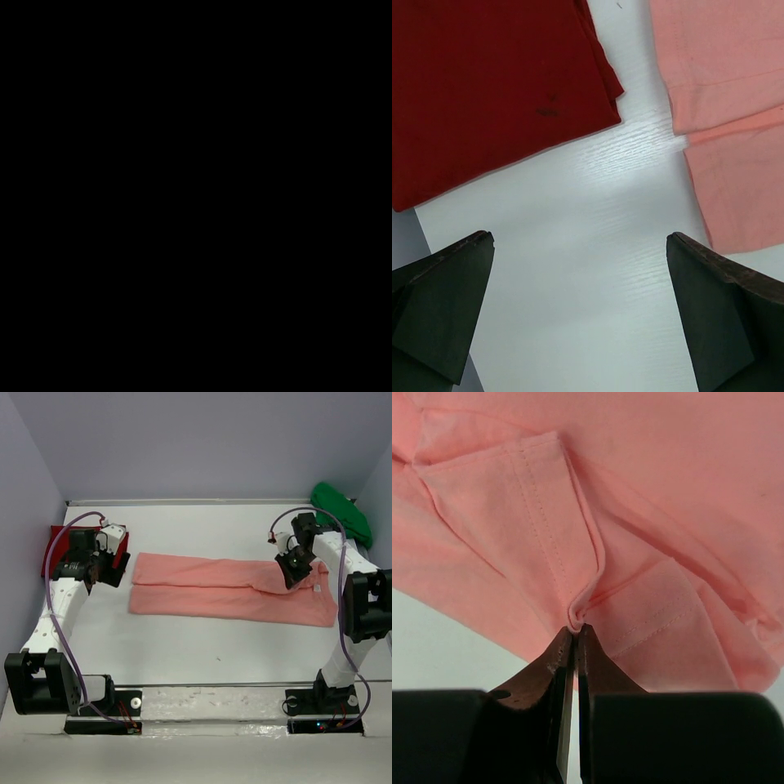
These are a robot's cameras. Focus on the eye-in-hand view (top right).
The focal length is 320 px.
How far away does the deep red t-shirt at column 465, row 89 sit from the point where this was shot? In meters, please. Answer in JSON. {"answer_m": 0.290}
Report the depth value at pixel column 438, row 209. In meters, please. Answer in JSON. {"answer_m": 0.349}
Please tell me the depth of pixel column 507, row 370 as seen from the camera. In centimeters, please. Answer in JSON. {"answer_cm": 35.5}
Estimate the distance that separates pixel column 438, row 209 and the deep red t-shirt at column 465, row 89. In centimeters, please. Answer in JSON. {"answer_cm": 13.6}
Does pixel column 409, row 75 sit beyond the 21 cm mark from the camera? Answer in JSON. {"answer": true}
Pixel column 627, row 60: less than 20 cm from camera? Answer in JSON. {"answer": false}
